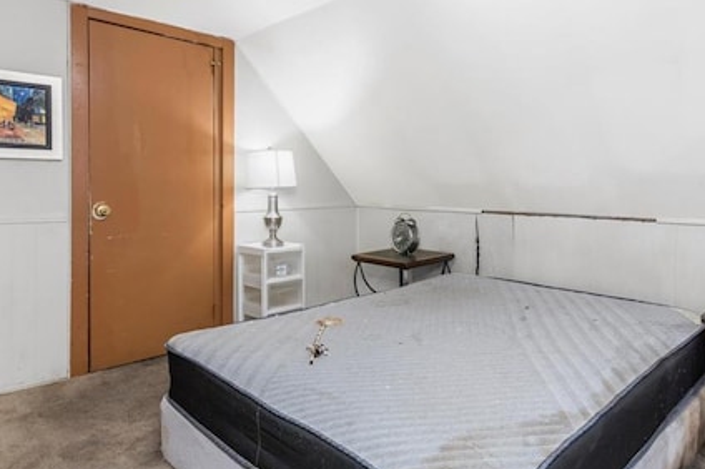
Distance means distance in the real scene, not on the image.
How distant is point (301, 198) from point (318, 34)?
1408mm

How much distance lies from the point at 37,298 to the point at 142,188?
830mm

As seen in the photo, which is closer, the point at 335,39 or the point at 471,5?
the point at 471,5

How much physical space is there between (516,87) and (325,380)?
1.84 metres

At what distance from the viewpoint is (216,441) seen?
182cm

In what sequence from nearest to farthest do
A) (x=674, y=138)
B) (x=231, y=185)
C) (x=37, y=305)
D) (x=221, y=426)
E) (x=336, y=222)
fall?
(x=221, y=426)
(x=674, y=138)
(x=37, y=305)
(x=231, y=185)
(x=336, y=222)

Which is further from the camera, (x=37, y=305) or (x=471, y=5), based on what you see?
(x=37, y=305)

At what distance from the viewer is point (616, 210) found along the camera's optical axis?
115 inches

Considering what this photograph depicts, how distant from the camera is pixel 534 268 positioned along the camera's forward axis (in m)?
3.37

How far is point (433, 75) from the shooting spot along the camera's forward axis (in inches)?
114

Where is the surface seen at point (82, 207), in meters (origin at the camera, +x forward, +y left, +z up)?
(3.04, 1.56, 0.17)

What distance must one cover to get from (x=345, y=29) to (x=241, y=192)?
56.5 inches

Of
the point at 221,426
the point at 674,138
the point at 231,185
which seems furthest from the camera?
the point at 231,185

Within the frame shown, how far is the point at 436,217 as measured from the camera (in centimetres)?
393

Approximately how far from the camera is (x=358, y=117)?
11.7ft

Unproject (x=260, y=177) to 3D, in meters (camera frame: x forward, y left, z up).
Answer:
(3.53, 0.63, 0.40)

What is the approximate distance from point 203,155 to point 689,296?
3.06 meters

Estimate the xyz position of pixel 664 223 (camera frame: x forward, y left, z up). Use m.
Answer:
(2.77, -1.71, 0.06)

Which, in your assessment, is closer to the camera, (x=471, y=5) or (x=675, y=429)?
(x=675, y=429)

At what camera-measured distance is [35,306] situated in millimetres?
2943

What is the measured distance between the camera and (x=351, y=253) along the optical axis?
4.56 meters

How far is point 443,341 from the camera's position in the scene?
2090 millimetres

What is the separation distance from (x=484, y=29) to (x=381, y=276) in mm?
2320
